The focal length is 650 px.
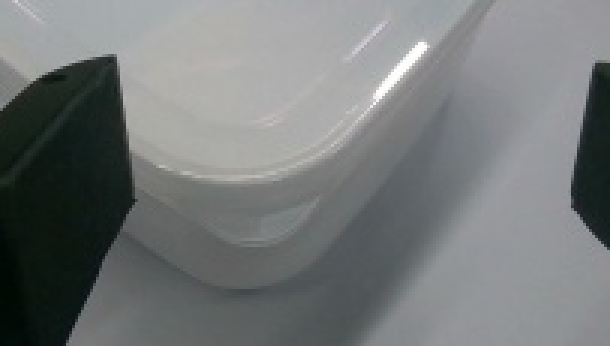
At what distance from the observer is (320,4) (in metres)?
0.147

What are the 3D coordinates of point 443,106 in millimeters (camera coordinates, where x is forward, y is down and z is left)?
(207, -21, -44)

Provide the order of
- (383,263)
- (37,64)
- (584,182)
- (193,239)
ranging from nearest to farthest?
(584,182) < (37,64) < (193,239) < (383,263)

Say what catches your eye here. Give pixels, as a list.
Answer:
- white lidded container (229, 13)

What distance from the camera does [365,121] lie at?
0.128 m

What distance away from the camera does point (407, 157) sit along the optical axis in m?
0.196

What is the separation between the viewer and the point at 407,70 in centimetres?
13.5

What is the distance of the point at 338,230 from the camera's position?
176 mm

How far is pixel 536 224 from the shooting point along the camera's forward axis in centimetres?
18.7

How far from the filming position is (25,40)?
0.132m

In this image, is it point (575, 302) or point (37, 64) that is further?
point (575, 302)

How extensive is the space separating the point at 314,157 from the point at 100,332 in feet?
0.260

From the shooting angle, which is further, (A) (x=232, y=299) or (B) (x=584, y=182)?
(A) (x=232, y=299)

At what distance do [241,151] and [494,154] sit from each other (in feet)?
0.339

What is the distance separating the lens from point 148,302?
17.0cm

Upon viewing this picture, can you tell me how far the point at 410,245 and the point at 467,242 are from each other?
16 millimetres

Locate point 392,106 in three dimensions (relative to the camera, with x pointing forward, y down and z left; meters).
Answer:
(0.132, -0.014, -0.018)

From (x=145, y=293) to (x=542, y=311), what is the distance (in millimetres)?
103
